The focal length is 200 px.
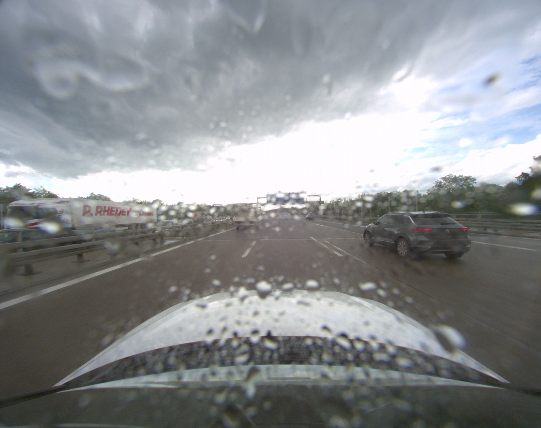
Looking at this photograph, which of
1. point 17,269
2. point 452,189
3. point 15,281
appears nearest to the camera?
point 15,281

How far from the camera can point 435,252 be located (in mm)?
5325

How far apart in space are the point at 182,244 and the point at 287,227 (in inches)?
516

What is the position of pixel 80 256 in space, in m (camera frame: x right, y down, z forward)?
(-6.29, 1.40, 6.56)

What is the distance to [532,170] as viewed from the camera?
3690 cm

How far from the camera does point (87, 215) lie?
20837mm

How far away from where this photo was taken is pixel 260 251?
8.00 meters

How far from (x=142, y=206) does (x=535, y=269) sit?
35.6 metres

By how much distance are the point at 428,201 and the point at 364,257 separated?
69924 mm

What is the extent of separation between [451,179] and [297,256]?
7050 centimetres

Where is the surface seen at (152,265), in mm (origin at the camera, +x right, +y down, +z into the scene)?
(-3732, 1576, 6177)

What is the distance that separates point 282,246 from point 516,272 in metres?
7.10

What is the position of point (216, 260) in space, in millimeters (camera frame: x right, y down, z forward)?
(-1900, 1538, 6606)

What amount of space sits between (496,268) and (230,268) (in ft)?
22.3

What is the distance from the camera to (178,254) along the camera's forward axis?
25.5ft

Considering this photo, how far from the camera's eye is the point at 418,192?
25.0m

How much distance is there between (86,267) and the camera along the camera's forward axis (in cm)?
582

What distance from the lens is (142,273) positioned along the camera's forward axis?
17.5ft

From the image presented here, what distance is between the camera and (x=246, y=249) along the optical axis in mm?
8510

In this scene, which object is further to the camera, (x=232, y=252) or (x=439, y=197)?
(x=439, y=197)

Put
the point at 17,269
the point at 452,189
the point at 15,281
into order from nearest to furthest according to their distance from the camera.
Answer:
the point at 15,281 < the point at 17,269 < the point at 452,189

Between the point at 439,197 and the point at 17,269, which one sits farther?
the point at 439,197

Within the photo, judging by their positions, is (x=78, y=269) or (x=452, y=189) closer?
(x=78, y=269)
